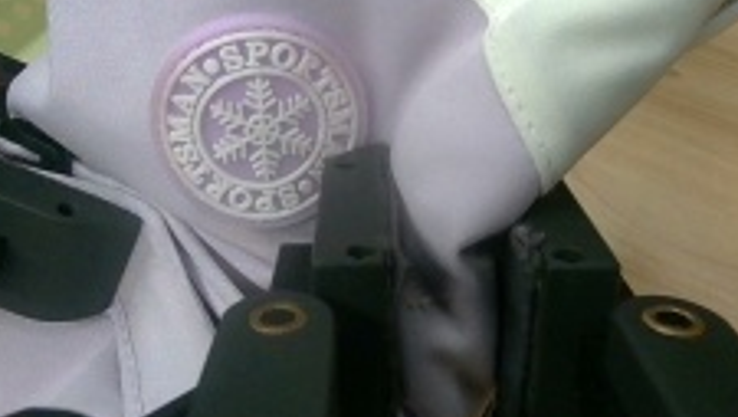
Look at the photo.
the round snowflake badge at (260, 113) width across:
0.023 m
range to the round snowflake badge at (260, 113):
0.094 m
